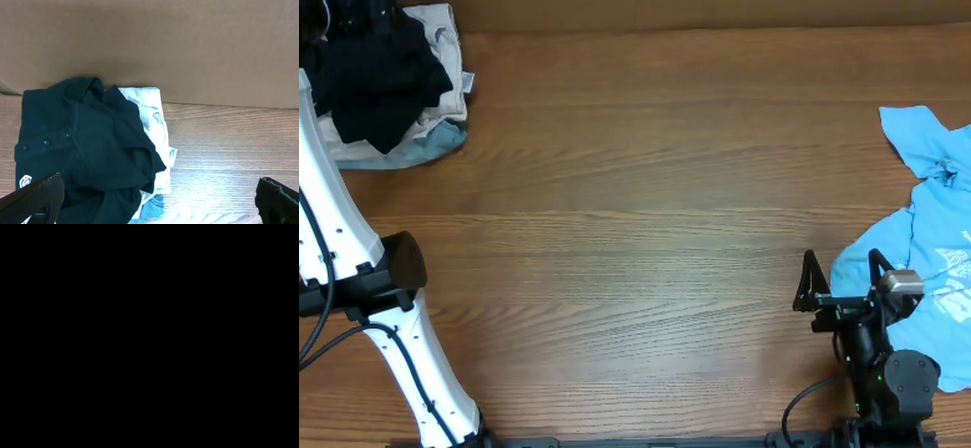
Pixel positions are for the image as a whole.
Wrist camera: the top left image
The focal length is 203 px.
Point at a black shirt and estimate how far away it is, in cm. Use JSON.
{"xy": [87, 143], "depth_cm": 30.5}
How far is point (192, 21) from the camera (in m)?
0.266
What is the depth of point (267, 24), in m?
0.269
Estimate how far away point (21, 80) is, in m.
0.428
